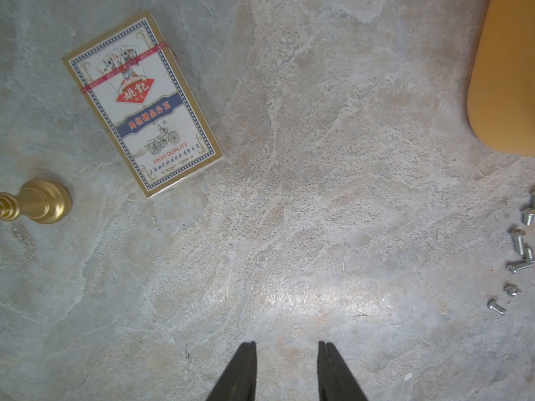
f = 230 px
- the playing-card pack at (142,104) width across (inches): 2.2
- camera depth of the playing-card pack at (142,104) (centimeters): 14.3
